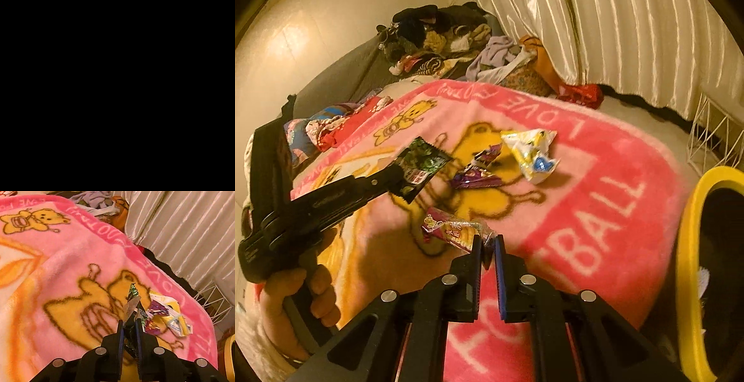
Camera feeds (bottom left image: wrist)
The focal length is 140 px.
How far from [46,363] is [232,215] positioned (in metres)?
1.514

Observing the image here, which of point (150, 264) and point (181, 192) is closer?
point (150, 264)

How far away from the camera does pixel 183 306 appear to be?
297mm

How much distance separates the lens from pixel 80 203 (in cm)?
111.6

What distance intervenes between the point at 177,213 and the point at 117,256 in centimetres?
120.2

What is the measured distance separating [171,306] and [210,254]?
120.1cm

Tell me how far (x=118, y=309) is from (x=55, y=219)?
331 millimetres

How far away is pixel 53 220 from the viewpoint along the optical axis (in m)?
0.341

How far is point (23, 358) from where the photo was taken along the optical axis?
9.6 cm

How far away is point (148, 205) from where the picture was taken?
3.792ft

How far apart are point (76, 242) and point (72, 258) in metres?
0.054

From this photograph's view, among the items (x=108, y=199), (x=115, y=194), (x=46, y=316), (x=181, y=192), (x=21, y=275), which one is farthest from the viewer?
(x=115, y=194)

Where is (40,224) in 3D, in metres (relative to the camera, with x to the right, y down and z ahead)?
(-0.208, -0.165, 0.300)

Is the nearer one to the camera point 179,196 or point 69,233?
point 69,233

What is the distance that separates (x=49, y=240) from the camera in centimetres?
26.4

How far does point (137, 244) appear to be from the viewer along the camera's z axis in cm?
143.5

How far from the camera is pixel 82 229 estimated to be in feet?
1.136

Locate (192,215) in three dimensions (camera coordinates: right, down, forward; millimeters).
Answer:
(697, -687, 1042)

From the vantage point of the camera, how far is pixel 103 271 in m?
0.258

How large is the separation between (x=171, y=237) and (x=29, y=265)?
1.343 meters

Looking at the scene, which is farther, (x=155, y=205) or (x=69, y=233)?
(x=155, y=205)

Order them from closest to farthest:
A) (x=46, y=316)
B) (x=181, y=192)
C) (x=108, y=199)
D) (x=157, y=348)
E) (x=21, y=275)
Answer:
(x=157, y=348) < (x=46, y=316) < (x=21, y=275) < (x=181, y=192) < (x=108, y=199)

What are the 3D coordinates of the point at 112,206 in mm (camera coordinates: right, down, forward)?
(-61, -791, 1197)
